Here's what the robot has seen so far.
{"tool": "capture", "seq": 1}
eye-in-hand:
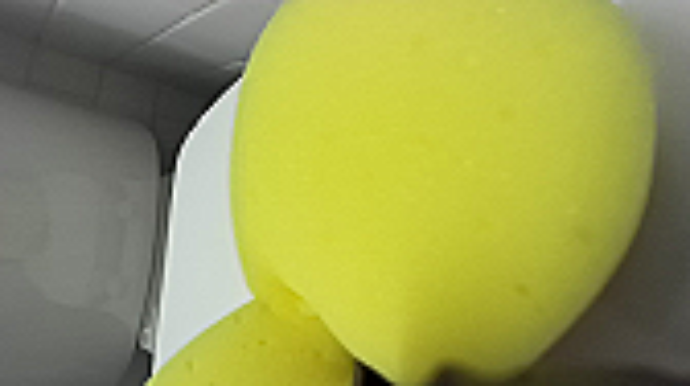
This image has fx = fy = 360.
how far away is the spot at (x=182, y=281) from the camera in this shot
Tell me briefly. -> Approximately 0.325 m.
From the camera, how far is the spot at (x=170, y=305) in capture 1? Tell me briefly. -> I'd estimate 0.330 m.
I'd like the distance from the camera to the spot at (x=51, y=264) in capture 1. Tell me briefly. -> Looks like 0.349 m.
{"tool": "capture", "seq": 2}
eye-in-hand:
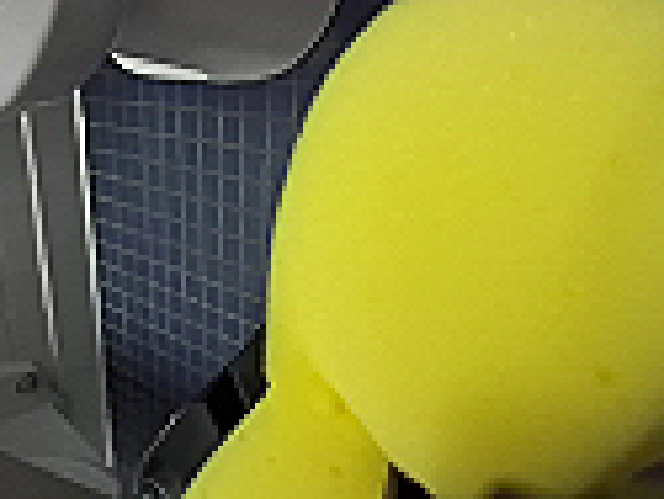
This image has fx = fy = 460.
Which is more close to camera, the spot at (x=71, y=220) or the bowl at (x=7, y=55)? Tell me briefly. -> Looks like the bowl at (x=7, y=55).
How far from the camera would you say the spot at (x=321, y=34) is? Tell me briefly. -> Approximately 0.650 m.
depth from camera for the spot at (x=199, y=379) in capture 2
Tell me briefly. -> 0.985 m or so.
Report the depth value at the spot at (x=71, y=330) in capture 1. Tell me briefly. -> Roughly 0.351 m from the viewpoint.
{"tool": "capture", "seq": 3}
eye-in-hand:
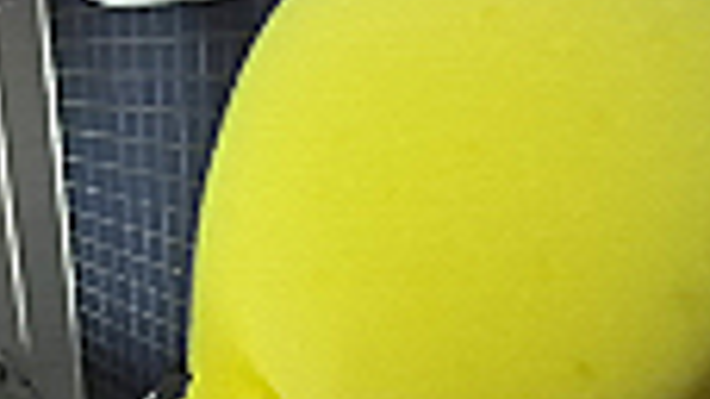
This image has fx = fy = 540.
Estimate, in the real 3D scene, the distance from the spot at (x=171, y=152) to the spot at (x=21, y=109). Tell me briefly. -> Around 0.368 m.
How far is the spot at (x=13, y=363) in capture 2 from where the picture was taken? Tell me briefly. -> 1.038 m.
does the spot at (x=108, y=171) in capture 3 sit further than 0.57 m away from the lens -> yes
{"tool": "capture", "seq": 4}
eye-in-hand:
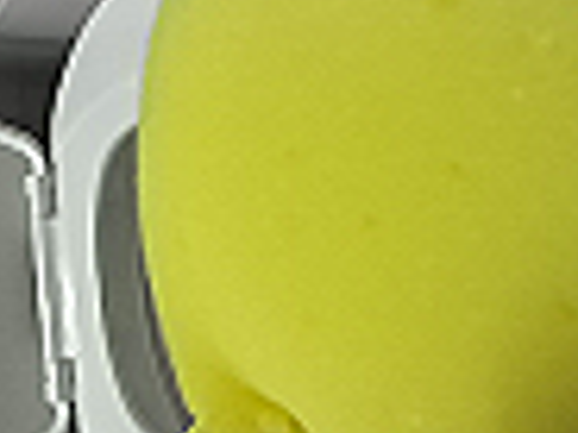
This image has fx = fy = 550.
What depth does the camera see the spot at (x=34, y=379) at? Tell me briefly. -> I'd estimate 0.505 m.
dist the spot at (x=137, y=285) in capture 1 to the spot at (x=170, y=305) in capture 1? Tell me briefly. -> They're about 0.070 m apart.
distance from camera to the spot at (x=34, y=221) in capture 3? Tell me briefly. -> It's 1.001 m away.
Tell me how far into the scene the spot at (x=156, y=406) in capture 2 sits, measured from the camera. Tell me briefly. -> I'd say 1.113 m.
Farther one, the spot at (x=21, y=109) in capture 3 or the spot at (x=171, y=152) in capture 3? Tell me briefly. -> The spot at (x=21, y=109) in capture 3 lies farther out.
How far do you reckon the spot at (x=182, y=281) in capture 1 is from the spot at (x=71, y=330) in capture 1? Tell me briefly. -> Straight line: 0.135 m.
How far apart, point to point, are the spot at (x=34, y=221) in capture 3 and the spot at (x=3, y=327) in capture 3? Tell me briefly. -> Best guess: 0.215 m.
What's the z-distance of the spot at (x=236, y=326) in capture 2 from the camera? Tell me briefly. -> Around 0.878 m.
